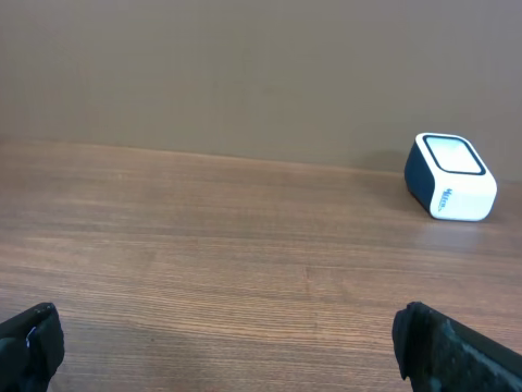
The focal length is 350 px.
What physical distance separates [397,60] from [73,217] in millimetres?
518

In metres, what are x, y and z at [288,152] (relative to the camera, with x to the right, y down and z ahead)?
(0.047, -0.077, 0.629)

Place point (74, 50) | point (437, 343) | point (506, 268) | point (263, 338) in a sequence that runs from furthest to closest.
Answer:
point (74, 50)
point (506, 268)
point (263, 338)
point (437, 343)

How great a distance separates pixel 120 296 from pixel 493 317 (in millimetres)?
362

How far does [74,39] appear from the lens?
52.5cm

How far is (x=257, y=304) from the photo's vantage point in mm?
335

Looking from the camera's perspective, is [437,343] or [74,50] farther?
[74,50]

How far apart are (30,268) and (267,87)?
1.371 feet

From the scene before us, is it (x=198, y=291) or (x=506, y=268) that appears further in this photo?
(x=506, y=268)

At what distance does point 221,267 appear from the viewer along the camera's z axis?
37.3cm

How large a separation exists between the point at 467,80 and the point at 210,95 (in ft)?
1.334

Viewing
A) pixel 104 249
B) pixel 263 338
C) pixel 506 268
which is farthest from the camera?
pixel 506 268

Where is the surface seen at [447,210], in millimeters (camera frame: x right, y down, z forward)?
(258, 21, 510)

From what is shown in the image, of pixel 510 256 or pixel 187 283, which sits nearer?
pixel 187 283

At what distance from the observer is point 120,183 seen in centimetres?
50.3

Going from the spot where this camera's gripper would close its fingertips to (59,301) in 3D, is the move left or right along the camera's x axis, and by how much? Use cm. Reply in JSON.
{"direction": "left", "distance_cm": 17.5}

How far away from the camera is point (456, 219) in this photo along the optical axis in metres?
0.520

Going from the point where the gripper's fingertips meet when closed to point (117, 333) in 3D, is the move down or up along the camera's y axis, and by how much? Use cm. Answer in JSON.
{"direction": "down", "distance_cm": 8.1}

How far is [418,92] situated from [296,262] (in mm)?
372

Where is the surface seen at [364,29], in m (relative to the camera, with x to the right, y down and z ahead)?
(0.153, -0.247, 0.534)

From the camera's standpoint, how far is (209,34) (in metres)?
0.530

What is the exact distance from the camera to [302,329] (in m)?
0.316

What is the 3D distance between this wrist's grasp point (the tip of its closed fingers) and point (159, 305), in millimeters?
248

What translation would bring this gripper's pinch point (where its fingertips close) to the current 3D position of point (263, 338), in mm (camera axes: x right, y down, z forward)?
(10, 88, 207)

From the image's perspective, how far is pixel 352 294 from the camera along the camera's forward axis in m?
0.362

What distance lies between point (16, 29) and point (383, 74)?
22.64 inches

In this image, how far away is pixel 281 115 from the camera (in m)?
0.597
